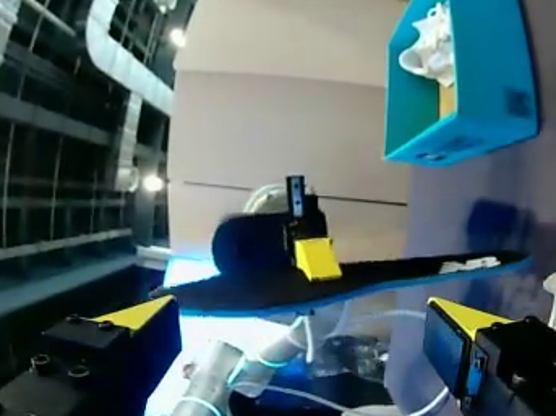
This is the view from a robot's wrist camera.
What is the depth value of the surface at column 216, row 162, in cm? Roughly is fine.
199 centimetres
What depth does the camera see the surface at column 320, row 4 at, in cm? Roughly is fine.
190 centimetres
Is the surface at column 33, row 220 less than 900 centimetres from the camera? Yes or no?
yes
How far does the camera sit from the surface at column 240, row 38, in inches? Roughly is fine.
73 inches
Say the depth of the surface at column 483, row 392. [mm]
67 millimetres
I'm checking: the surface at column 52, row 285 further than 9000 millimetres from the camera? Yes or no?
no
